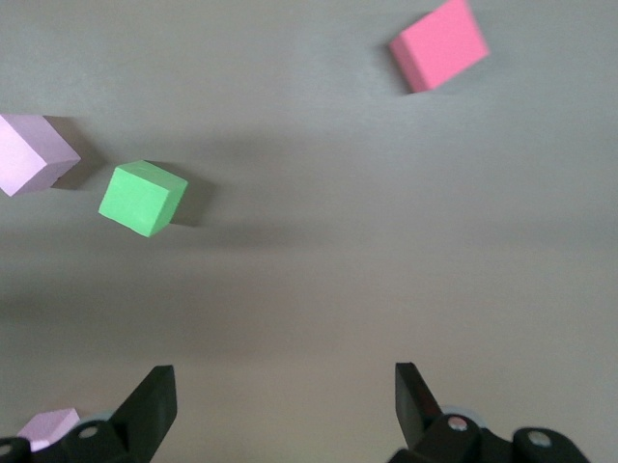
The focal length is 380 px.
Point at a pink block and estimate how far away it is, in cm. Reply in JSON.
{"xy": [440, 45], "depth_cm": 34.2}
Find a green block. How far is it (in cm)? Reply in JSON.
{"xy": [142, 197], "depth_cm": 39.4}
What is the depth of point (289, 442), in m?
0.57
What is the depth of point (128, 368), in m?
0.53
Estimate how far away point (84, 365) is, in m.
0.53
